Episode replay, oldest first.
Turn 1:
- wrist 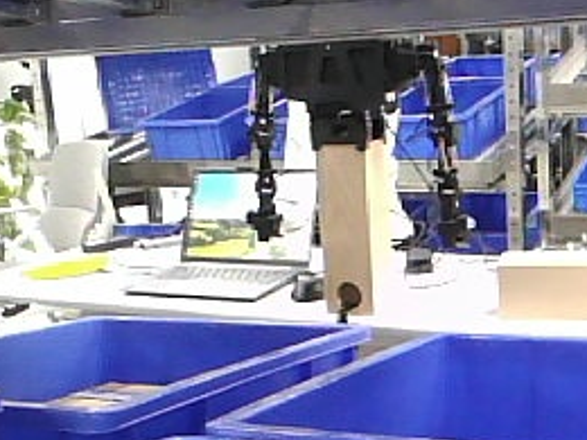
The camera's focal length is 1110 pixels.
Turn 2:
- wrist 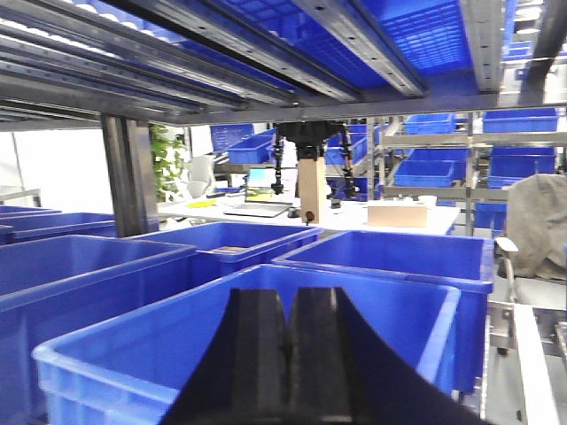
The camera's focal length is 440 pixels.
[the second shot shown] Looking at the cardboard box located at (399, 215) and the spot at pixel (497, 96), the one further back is the cardboard box located at (399, 215).
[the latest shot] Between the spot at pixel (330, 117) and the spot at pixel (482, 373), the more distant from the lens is the spot at pixel (330, 117).
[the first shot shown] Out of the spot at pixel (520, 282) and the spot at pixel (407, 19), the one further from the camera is the spot at pixel (520, 282).
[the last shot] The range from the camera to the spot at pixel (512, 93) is 86cm.
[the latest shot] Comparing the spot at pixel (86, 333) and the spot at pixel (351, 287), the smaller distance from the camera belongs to the spot at pixel (86, 333).
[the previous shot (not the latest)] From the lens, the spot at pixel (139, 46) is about 111cm away.
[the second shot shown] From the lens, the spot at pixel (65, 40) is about 62cm away.
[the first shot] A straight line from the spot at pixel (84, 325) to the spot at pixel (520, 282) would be 74cm long.
